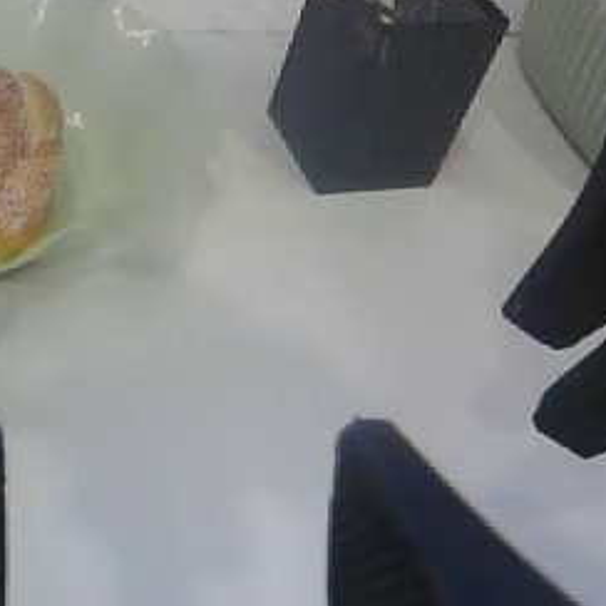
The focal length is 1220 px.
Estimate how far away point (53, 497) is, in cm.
46.2
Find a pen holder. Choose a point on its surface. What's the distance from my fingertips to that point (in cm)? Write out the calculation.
Where the fingertips would meet: at (172, 510), depth ≈ 12.0 cm
Pen holder: at (376, 90), depth ≈ 59.2 cm
Ahead = object depth − fingertip depth = 59.2 − 12.0 = 47.2 cm
Right of the fingertips ≈ 10.8 cm
Down from the fingertips ≈ -7.9 cm
Straight-line distance = √(ahead² + right² + down²) = √(47.2² + 10.8² + (-7.9)²) = 49.1 cm
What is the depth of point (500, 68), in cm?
76.3
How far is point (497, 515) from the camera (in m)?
0.497
